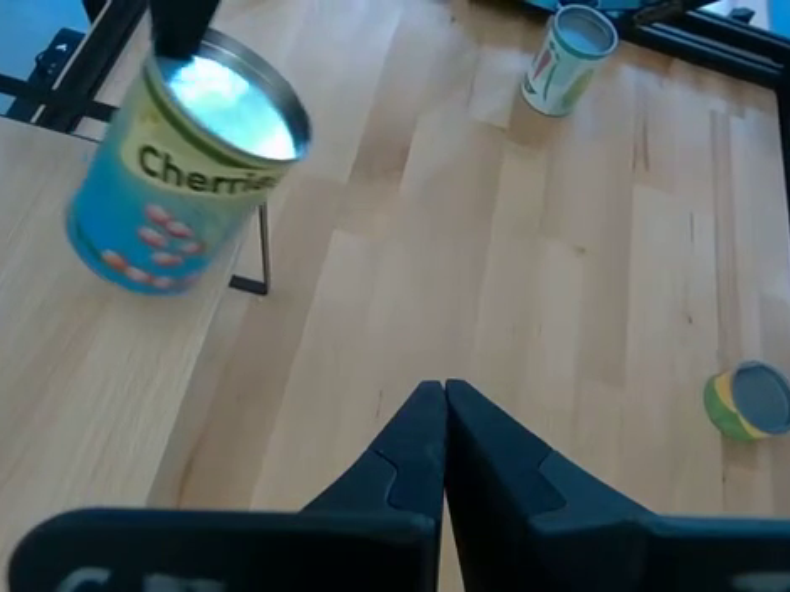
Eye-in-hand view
Based on the photo, the length of the can near (209, 133) is estimated at 12.0 cm.
The distance between the lens and the can near (209, 133) is 19.6 cm.
